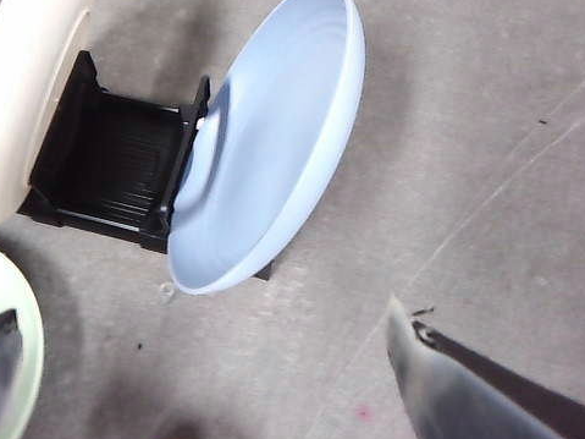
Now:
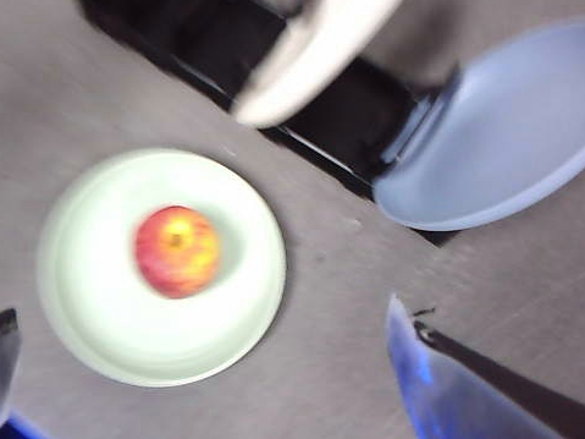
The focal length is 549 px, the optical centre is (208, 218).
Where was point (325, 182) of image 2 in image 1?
[122, 250]
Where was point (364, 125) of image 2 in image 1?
[146, 169]
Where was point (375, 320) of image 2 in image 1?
[221, 397]
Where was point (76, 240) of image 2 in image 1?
out of view
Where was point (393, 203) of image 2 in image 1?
[187, 256]
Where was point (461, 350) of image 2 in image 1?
on the gripper
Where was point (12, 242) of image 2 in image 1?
out of view
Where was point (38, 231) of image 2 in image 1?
out of view
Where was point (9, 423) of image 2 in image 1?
on the gripper
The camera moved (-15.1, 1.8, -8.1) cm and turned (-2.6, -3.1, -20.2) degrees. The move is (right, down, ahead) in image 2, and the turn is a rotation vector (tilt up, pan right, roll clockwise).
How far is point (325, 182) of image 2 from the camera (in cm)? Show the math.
Same point in image 1: (122, 250)
Lens distortion: small
With the camera's turn undone = (122, 250) rotated by (2.6, 3.1, 20.2) degrees = (150, 199)
Parallax in x = 150 - 325 = -175 px
Pixels from centre = 150 - 208 = -58 px
Depth = (focal length · move right - pixels from centre · move ahead) / parallax = (549 · (-15.1) - (-58) · (-8.1)) / (-175) = (-8289.9 - 469.8) / (-175) = -8759.7 / (-175) = 50.1 cm
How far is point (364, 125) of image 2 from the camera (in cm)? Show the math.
Same point in image 1: (146, 169)
Lens distortion: small
With the camera's turn undone = (146, 169) rotated by (2.6, 3.1, 20.2) degrees = (200, 131)
Parallax in x = 200 - 364 = -164 px
Pixels from centre = 200 - 208 = -8 px
Depth = (focal length · move right - pixels from centre · move ahead) / parallax = (549 · (-15.1) - (-8) · (-8.1)) / (-164) = (-8289.9 - 64.8) / (-164) = -8354.7 / (-164) = 50.9 cm
